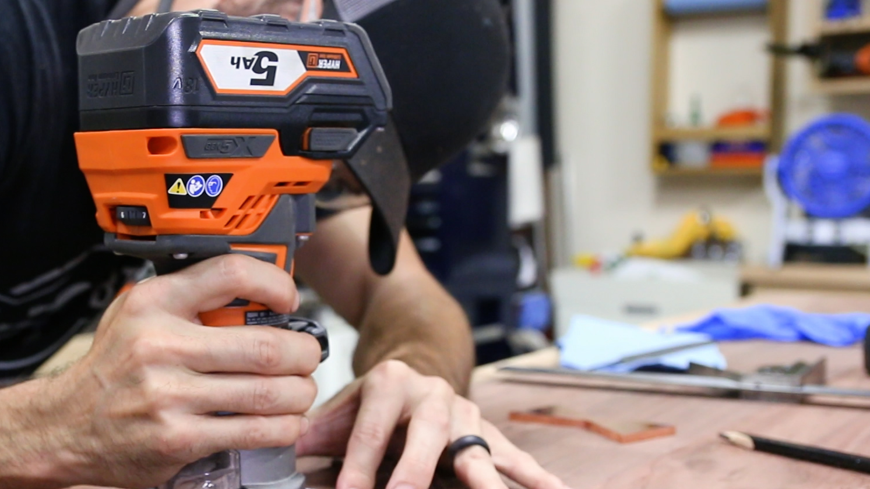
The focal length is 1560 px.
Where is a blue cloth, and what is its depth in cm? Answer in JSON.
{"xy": [629, 342], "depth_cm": 115.3}
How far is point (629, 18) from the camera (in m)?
2.807
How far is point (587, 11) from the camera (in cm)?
287.8
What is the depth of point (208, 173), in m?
0.707
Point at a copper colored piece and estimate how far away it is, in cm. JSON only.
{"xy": [595, 425], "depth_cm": 94.1}
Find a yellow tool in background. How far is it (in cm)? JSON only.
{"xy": [689, 236], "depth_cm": 251.8}
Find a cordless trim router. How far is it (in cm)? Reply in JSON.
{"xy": [232, 189], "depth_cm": 71.6}
